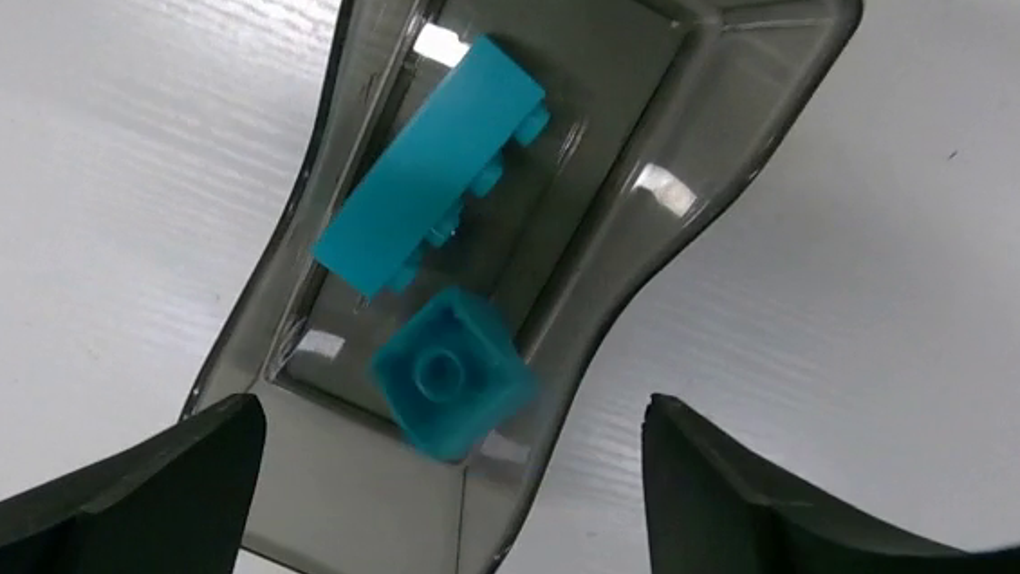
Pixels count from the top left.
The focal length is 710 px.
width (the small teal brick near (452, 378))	0.040 meters.
